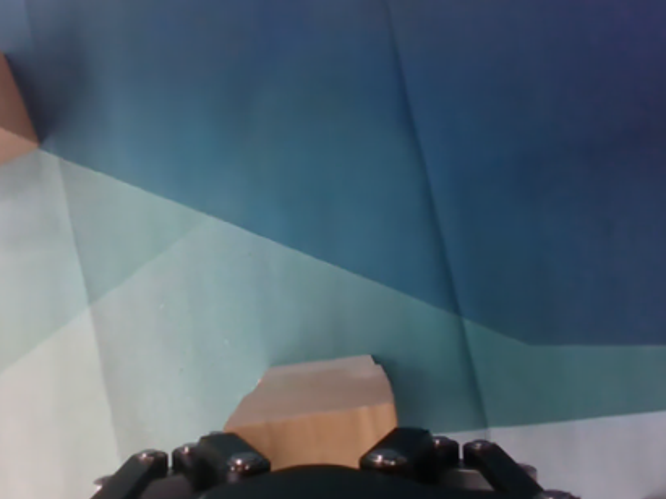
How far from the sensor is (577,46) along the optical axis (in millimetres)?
426

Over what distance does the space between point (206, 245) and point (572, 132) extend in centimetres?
22.1

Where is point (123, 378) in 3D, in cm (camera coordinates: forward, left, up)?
(41.9, 11.9, -7.3)

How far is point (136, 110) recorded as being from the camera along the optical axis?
0.427 meters

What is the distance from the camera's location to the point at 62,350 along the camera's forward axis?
420 millimetres

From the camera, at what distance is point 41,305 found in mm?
422

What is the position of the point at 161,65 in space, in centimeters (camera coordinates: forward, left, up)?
(42.8, 10.1, 10.8)

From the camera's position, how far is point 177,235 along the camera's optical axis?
423 mm

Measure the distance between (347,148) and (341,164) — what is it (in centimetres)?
1.0

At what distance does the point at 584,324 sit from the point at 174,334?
0.766 feet

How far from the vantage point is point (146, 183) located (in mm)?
425

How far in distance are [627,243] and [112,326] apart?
0.298 metres

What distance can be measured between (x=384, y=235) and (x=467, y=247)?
1.88 inches

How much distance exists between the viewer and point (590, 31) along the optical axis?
1.398ft

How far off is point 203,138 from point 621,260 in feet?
0.820

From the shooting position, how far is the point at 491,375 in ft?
1.367

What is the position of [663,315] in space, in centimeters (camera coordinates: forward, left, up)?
(41.7, -18.7, -3.7)

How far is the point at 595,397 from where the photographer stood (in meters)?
0.415
